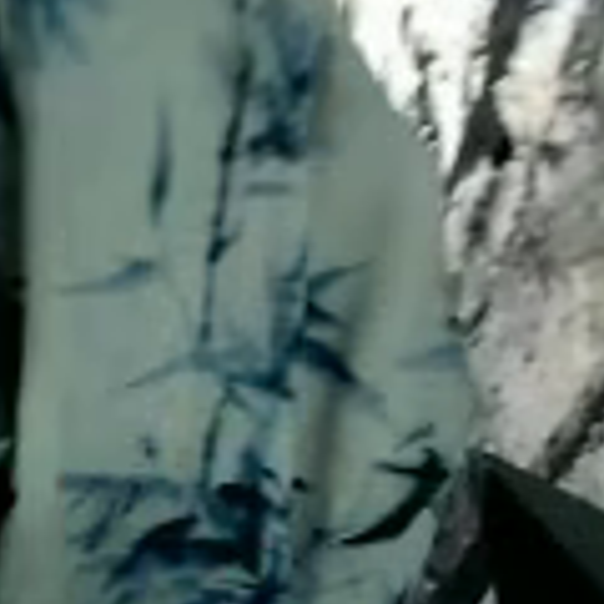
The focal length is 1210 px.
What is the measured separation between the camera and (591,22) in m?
0.298

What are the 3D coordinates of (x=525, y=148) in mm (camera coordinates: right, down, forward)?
(54, -38, 303)

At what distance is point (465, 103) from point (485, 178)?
0.063 ft

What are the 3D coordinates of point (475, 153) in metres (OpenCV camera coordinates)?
(0.042, -0.036, 0.302)

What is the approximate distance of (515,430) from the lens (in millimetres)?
320

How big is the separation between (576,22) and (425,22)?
0.036 m

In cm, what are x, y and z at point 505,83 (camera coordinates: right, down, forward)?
(4.9, -5.3, 29.9)

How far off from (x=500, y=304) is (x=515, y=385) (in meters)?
0.022

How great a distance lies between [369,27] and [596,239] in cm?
7.7

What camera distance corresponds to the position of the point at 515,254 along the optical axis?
309 millimetres

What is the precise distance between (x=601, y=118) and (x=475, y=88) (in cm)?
3.2

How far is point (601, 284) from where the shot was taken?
0.312m

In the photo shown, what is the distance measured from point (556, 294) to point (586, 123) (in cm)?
4.3

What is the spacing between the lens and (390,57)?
11.65 inches

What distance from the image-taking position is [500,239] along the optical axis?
0.308 metres

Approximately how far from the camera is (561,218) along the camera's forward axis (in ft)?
1.009

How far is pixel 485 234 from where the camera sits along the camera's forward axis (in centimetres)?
30.7

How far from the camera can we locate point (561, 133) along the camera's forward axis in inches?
11.93
